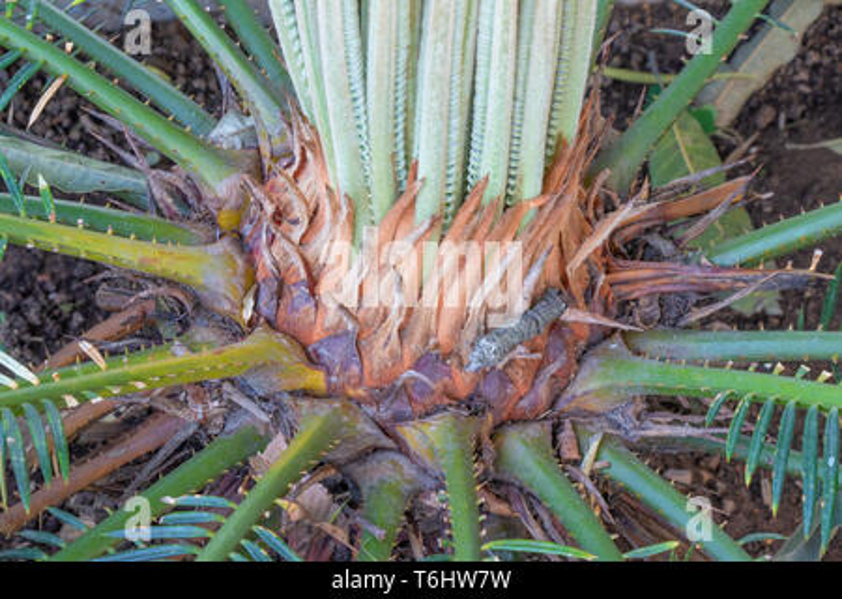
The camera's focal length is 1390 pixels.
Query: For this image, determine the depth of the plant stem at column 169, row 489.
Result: It's 64.3 centimetres away.
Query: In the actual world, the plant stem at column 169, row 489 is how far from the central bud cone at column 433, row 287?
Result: About 15.4 centimetres apart.
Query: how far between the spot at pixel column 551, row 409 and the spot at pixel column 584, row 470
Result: The distance is about 3.4 centimetres.
